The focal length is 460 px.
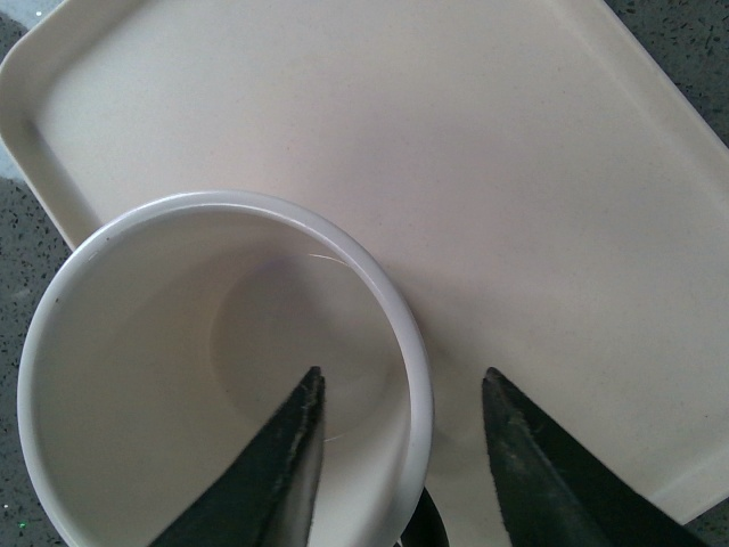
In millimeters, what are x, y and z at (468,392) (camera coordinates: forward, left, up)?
(175, -40, -44)

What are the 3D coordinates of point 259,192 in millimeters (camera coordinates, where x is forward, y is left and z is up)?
(186, 43, 36)

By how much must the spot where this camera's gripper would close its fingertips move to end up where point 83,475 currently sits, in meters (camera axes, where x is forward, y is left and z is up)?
(0.009, 0.076, -0.025)

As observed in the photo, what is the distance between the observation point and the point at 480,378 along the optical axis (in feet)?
0.57

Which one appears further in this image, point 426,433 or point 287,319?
point 287,319

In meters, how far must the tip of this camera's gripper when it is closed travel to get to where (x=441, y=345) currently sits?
0.08

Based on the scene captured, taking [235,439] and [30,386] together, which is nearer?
[235,439]

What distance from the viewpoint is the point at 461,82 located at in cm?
17.8

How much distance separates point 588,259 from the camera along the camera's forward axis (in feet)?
0.56

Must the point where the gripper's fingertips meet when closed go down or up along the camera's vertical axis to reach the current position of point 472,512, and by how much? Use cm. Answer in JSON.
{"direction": "down", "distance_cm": 6.7}

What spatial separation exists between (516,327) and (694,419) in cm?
7.3

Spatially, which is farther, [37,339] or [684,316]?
[684,316]

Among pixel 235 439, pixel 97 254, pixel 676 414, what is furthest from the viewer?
pixel 676 414

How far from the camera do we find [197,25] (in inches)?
7.50

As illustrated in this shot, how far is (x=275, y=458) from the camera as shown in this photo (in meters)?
0.07

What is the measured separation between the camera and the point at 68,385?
111 mm

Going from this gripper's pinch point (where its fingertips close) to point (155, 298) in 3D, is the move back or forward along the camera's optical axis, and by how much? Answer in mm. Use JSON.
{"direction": "forward", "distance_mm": 36}

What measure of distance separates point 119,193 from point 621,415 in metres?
0.22

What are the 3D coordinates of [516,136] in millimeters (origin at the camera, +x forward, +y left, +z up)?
(176, -59, 56)

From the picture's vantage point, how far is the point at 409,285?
17.9cm

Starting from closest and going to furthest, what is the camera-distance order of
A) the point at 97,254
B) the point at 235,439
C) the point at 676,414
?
the point at 235,439
the point at 97,254
the point at 676,414

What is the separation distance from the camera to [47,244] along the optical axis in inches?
7.77

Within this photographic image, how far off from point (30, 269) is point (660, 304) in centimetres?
26.0

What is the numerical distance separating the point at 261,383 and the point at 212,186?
0.402 ft

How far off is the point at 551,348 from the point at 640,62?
113mm

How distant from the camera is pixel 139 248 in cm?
11.1
